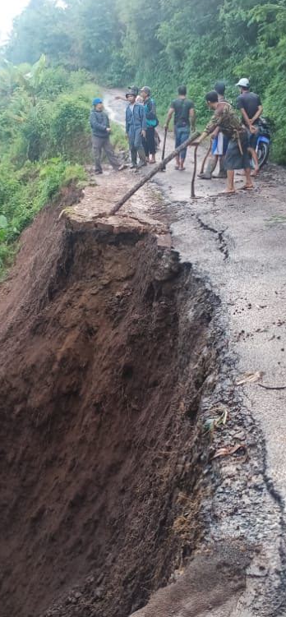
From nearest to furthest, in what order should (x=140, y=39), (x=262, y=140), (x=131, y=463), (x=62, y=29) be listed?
1. (x=131, y=463)
2. (x=262, y=140)
3. (x=140, y=39)
4. (x=62, y=29)

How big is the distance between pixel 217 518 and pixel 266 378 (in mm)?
1430

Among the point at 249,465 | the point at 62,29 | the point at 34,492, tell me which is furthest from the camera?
the point at 62,29

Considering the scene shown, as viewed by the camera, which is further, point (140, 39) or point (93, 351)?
point (140, 39)

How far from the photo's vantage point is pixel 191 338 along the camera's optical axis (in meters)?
5.73

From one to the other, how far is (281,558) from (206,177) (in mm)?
9172

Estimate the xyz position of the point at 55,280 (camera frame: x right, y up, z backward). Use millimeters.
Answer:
(-1218, 389, -9122)

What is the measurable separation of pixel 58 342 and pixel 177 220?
2231 mm

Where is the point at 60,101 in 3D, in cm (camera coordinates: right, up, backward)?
(-234, 587, -1857)

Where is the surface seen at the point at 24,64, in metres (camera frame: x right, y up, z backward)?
(-5.74, 11.79, -31.61)

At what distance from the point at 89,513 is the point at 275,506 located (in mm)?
3154

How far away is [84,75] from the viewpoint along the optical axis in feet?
107

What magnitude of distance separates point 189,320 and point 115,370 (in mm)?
1256

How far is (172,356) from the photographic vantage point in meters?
6.21

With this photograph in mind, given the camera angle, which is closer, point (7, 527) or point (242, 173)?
point (7, 527)

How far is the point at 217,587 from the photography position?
2857mm

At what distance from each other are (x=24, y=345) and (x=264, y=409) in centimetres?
516

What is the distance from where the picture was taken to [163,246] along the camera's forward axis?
726 cm

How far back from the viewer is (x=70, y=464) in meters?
6.93

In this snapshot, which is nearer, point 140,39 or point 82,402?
point 82,402

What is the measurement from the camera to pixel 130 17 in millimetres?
26960

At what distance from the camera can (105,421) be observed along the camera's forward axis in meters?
6.69

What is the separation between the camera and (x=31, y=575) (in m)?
6.23
